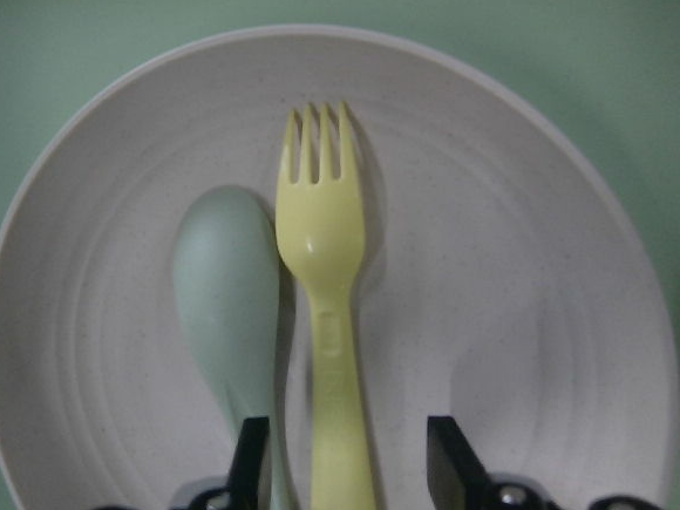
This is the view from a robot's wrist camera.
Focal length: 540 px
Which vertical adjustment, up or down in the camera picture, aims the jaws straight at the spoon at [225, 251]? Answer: Up.
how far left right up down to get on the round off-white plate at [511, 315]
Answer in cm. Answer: Right: 4.8 cm, up: 3.9 cm.
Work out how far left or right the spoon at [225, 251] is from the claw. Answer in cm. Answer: Left: 3.7 cm.
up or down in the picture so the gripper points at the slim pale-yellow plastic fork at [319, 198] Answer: Up.
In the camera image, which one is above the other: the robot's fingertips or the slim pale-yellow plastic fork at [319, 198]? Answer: The slim pale-yellow plastic fork at [319, 198].
